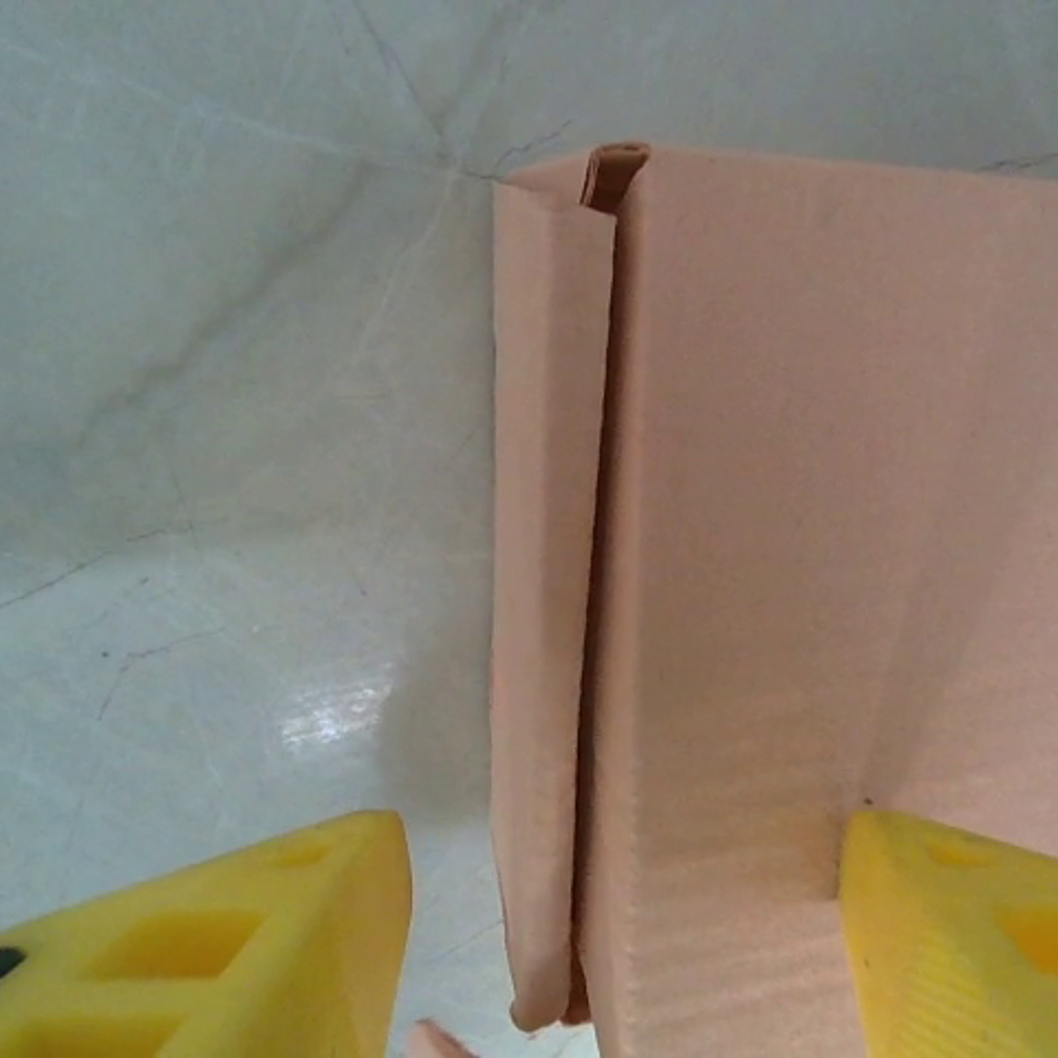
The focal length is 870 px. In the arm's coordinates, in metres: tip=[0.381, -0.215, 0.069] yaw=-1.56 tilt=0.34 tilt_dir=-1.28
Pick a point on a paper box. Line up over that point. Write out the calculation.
Paper box: at (918, 486)
Where the gripper would land: (625, 859)
Offset right in the picture ≈ 0.031 m
Offset up in the picture ≈ 0.039 m
Picture right, in the arm's axes = (cos(yaw), sin(yaw)) = (cos(-1.56), sin(-1.56)) = (0.011, -1.000)
Picture up, in the arm's axes = (-sin(yaw), cos(yaw)) = (1.000, 0.011)
Move = offset right · picture right + offset up · picture up = 0.031 · (0.011, -1.000) + 0.039 · (1.000, 0.011) = (0.039, -0.031) m
New position = tip + move = (0.381, -0.215) + (0.039, -0.031) = (0.420, -0.246) m
Distance to move = √(0.039² + (-0.031)²) = 0.050 m
Lined up before moving (within 0.02 m)? 0.050 ≥ 0.02, so no
